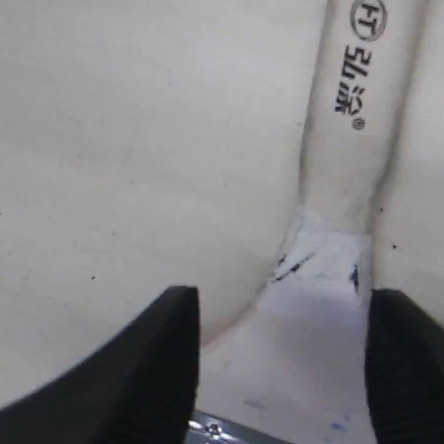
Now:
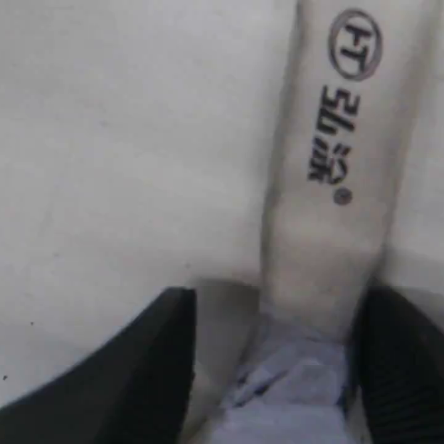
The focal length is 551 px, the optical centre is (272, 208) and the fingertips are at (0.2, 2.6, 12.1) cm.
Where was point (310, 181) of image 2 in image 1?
[336, 112]
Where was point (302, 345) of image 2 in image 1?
[325, 234]
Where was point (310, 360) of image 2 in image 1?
[331, 246]
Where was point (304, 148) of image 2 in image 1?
[332, 89]
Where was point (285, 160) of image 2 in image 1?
[318, 98]
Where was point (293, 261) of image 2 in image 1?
[322, 171]
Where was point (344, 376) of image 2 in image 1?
[355, 258]
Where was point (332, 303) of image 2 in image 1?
[348, 203]
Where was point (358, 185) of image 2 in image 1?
[369, 115]
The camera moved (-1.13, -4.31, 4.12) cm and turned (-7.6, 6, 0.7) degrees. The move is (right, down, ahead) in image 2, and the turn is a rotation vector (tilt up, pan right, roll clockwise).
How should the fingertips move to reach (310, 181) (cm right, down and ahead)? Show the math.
Match in image 1: (336, 112)
Lens distortion: small
Without the rotation = (336, 112) rotated by (7.6, -6, -0.7) degrees = (277, 35)
Parallax in y = 35 − 181 = -146 px
Pixels from centre = 35 − 208 = -173 px
Depth = (focal length × move down − pixels from centre × move ahead) ÷ parallax = (551 × (-4.31) − (-173) × 4.12) ÷ (-146) = (-2374.81 − (-712.76)) ÷ (-146) = -1662.05 ÷ (-146) = 11.4 cm
Right of the camera = (x − centre x) × depth ÷ focal length = (310 − 272) × 11.4 ÷ 551 = 0.8 cm
Down from the camera = (y − centre y) × depth ÷ focal length = (181 − 208) × 11.4 ÷ 551 = -0.6 cm
From the fingertips = (right, down, depth) − fingertips = (0.8, -0.6, 11.4) − (0.2, 2.6, 12.1) = (0.6, -3.2, -0.7) cm
If I closed now, would that point be between the fingertips? no
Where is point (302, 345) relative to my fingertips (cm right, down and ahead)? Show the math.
Match in image 1: (325, 234)
Lens distortion: small
Without the rotation = (325, 234) rotated by (7.6, -6, -0.7) degrees = (267, 160)
Parallax in y = 160 − 345 = -185 px
Pixels from centre = 160 − 208 = -48 px
Depth = (focal length × move down − pixels from centre × move ahead) ÷ parallax = (551 × (-4.31) − (-48) × 4.12) ÷ (-185) = (-2374.81 − (-197.76)) ÷ (-185) = -2177.05 ÷ (-185) = 11.8 cm
Right of the camera = (x − centre x) × depth ÷ focal length = (302 − 272) × 11.8 ÷ 551 = 0.6 cm
Down from the camera = (y − centre y) × depth ÷ focal length = (345 − 208) × 11.8 ÷ 551 = 2.9 cm
From the fingertips = (right, down, depth) − fingertips = (0.6, 2.9, 11.8) − (0.2, 2.6, 12.1) = (0.4, 0.3, -0.3) cm
If I closed now, would that point be between the fingertips? yes
